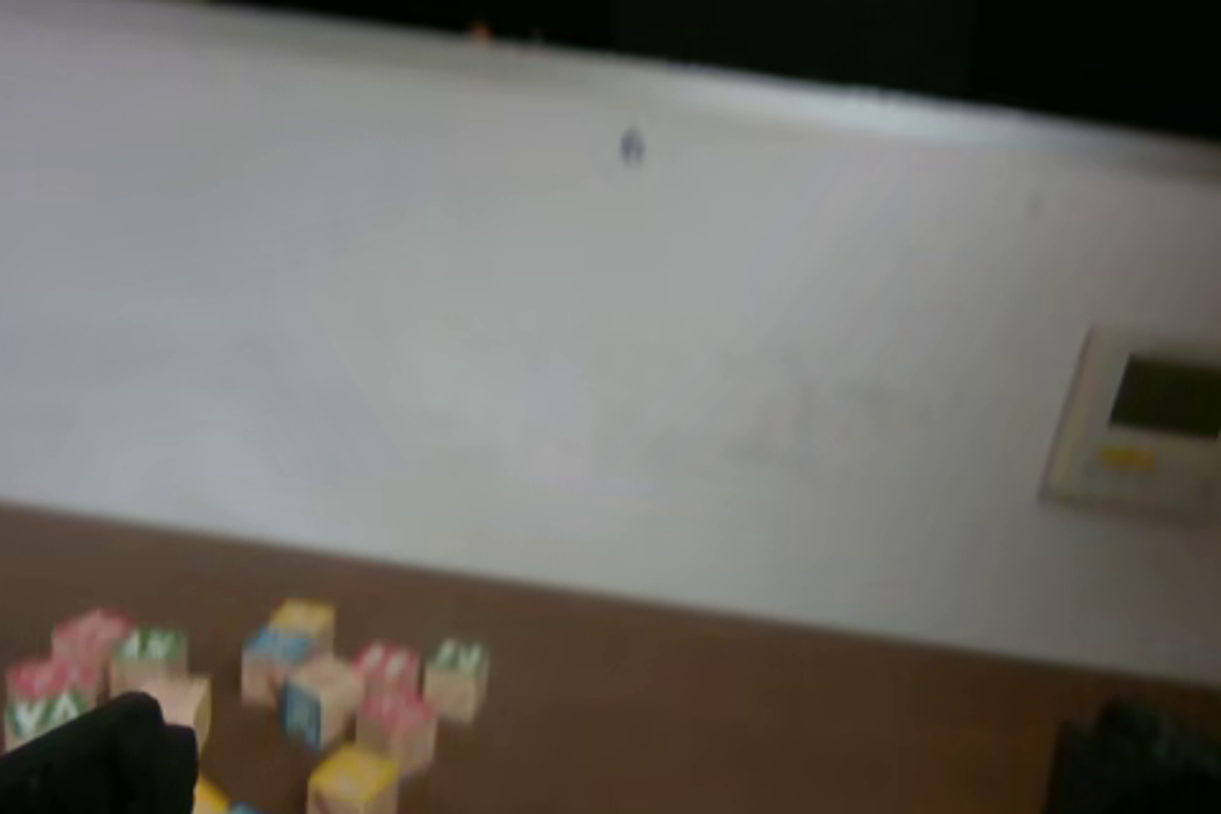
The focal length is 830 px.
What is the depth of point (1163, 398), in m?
0.583
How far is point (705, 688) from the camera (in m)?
0.548
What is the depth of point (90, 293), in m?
0.613
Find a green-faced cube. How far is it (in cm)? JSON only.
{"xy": [459, 665], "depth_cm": 47.3}
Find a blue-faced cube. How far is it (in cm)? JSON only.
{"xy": [275, 652], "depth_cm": 46.0}
